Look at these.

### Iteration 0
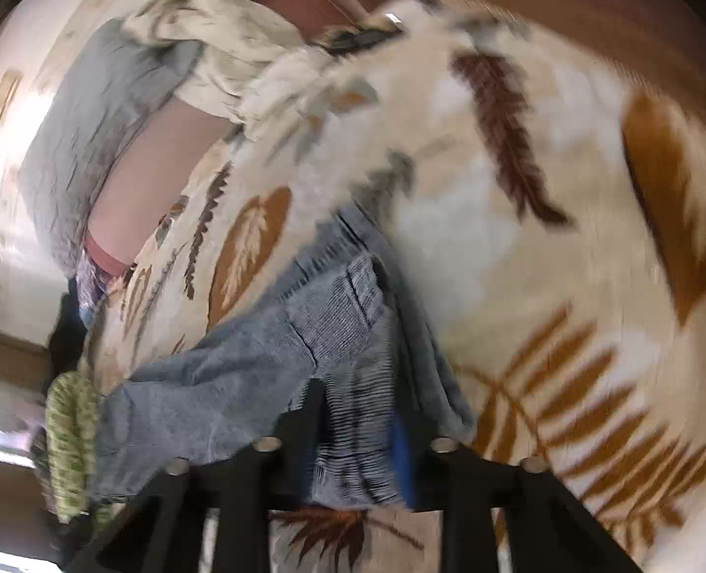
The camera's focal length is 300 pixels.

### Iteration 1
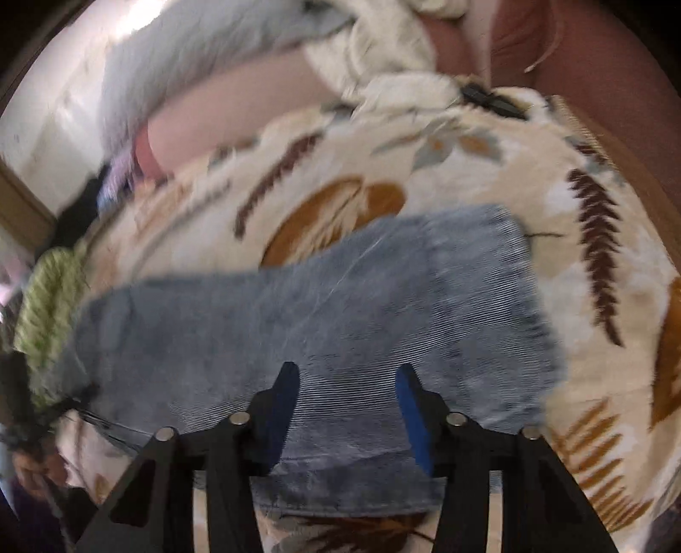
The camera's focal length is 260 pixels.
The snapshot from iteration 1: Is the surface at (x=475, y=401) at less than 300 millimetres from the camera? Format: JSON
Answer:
{"estimate": true}

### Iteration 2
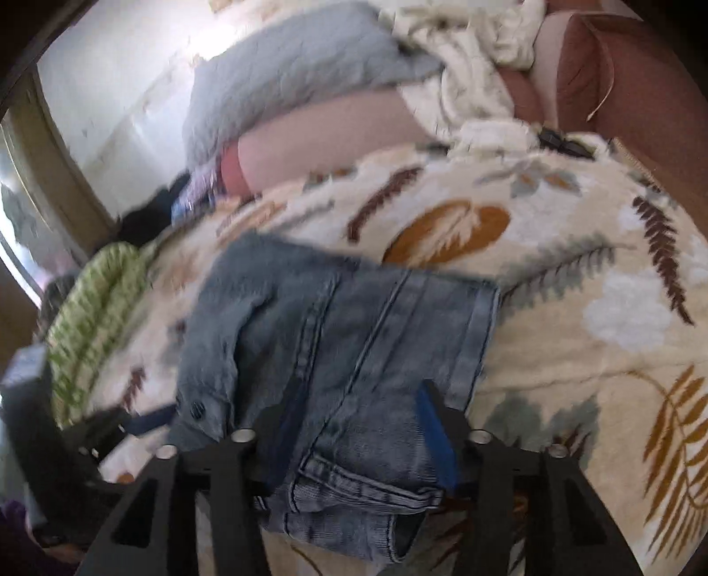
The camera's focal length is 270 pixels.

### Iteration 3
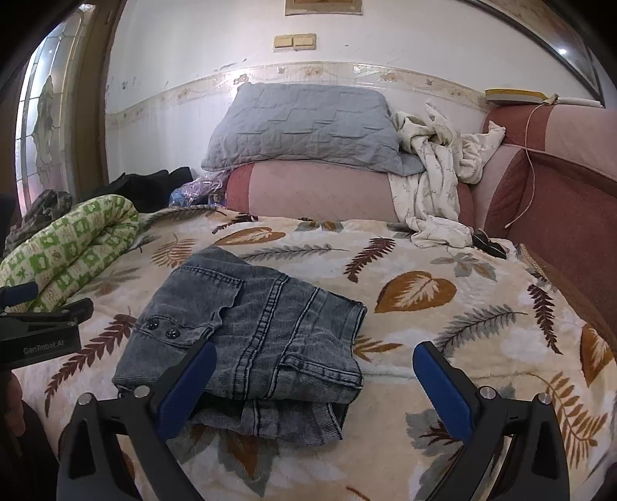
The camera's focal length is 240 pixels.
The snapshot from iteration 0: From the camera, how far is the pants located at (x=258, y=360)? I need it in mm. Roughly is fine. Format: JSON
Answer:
{"estimate_mm": 203}
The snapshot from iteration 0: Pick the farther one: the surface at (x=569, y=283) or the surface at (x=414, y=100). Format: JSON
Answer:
{"estimate": "surface at (x=414, y=100)"}
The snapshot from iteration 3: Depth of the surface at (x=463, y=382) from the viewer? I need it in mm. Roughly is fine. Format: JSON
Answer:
{"estimate_mm": 69}
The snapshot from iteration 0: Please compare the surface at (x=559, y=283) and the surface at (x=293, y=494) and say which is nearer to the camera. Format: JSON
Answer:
{"estimate": "surface at (x=293, y=494)"}
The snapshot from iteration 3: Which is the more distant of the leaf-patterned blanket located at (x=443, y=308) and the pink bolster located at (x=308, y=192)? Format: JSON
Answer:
{"estimate": "pink bolster"}
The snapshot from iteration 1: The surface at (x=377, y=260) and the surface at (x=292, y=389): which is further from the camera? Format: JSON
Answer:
{"estimate": "surface at (x=377, y=260)"}
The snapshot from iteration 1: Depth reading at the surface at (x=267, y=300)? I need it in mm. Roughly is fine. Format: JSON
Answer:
{"estimate_mm": 210}
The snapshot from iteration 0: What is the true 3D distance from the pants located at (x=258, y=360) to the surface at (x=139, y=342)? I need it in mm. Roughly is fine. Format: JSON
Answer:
{"estimate_mm": 383}
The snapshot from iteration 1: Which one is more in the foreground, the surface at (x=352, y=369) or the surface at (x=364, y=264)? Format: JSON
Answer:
{"estimate": "surface at (x=352, y=369)"}
